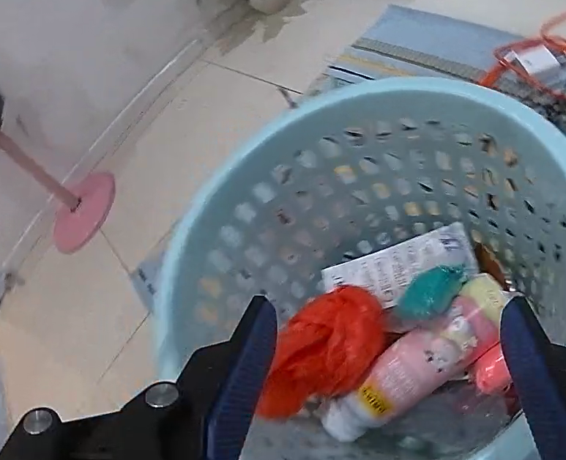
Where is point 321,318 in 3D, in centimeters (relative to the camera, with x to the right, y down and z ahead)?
(2.7, 6.6, 33.4)

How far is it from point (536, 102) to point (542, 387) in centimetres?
55.5

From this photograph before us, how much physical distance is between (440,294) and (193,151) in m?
1.348

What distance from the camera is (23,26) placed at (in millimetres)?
1430

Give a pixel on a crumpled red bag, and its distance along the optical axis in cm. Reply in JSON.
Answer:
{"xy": [327, 346], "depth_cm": 31.8}

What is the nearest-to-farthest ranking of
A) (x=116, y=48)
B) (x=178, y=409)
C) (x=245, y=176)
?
1. (x=178, y=409)
2. (x=245, y=176)
3. (x=116, y=48)

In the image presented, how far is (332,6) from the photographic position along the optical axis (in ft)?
5.436

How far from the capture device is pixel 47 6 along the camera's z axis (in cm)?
144.8

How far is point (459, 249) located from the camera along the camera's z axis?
0.341m

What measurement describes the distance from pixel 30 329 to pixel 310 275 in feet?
5.217

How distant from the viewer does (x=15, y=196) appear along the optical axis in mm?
1710

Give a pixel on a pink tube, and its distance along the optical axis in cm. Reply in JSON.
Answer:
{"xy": [414, 370], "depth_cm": 30.4}

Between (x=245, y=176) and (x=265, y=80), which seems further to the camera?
(x=265, y=80)

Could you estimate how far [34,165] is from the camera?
1.526 m

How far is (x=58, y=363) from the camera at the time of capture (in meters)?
1.371

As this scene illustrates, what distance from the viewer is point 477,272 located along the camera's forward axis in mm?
330

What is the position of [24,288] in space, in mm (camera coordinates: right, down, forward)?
(-1136, 264, 1713)

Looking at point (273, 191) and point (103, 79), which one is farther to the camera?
point (103, 79)

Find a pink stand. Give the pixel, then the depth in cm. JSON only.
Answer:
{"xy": [81, 213], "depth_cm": 168.9}

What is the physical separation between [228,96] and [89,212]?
2.296 ft
